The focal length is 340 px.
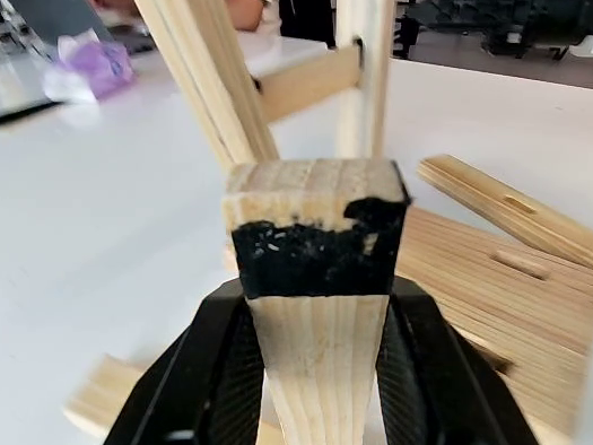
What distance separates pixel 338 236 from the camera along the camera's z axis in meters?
0.060

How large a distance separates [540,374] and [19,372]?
30.3 cm

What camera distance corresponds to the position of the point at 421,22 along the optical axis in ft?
0.948

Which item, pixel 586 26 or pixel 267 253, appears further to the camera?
pixel 586 26

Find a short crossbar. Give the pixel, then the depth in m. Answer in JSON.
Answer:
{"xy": [315, 304], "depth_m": 0.068}

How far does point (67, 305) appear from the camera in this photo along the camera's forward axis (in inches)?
9.97

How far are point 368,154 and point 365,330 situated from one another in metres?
0.218

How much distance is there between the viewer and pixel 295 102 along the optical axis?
0.677 feet

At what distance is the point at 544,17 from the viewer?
0.864ft

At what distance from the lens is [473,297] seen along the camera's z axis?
21.0cm

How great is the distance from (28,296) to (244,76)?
0.235 metres

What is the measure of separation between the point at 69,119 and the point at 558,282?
2.107ft

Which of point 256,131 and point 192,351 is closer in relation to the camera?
point 192,351

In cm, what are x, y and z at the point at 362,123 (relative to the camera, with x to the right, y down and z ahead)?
(4.9, -7.3, 26.1)

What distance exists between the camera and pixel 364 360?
0.254ft

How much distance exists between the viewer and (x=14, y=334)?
0.234 metres

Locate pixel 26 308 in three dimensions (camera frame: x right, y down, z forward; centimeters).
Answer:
(-19.6, 6.3, 25.3)

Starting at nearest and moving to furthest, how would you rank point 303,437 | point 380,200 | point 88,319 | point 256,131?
1. point 380,200
2. point 303,437
3. point 256,131
4. point 88,319
